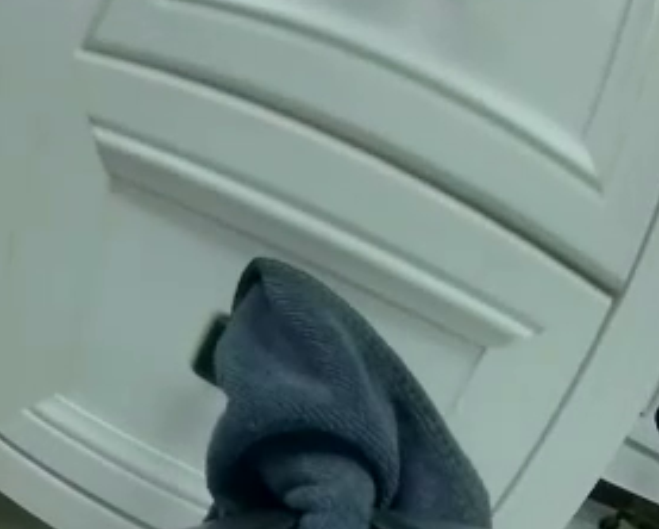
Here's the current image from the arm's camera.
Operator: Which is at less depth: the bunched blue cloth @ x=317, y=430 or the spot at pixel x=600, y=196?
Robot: the bunched blue cloth @ x=317, y=430
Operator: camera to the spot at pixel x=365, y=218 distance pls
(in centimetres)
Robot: 14.7 centimetres
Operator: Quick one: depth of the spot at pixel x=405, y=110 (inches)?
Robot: 5.8 inches
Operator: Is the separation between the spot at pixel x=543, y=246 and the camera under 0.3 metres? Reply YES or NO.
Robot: YES
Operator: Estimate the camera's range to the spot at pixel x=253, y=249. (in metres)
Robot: 0.150 metres
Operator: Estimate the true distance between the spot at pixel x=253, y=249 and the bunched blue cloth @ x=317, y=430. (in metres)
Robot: 0.083 metres
